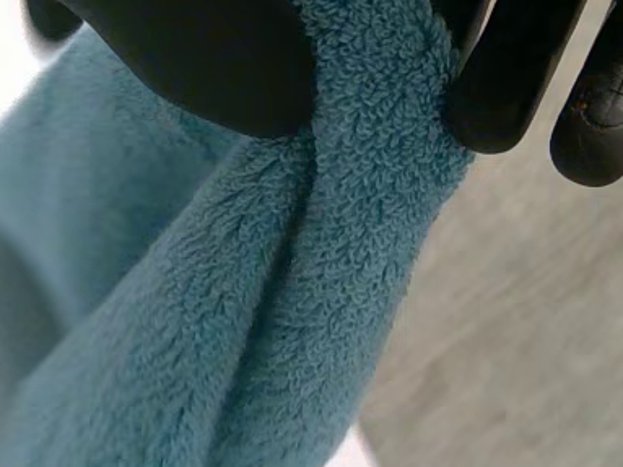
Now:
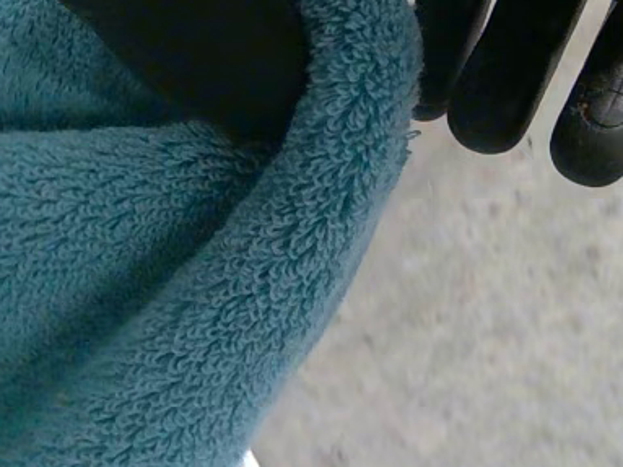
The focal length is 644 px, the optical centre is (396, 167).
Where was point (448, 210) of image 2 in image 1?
[617, 312]
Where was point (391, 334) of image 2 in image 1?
[558, 437]
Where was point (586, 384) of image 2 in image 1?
out of view
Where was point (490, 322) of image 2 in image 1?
out of view
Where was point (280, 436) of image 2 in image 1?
out of view
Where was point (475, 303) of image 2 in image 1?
out of view
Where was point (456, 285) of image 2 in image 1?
out of view
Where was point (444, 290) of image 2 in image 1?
[615, 395]
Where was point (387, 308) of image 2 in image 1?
[554, 410]
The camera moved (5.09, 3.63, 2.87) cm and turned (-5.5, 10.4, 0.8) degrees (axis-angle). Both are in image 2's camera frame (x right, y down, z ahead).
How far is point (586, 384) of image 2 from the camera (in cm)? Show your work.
Match in image 1: out of view, so can't triangulate
Estimated depth ~ 59.6 cm
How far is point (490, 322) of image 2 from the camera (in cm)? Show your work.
Match in image 1: out of view, so can't triangulate
Estimated depth ~ 63.1 cm
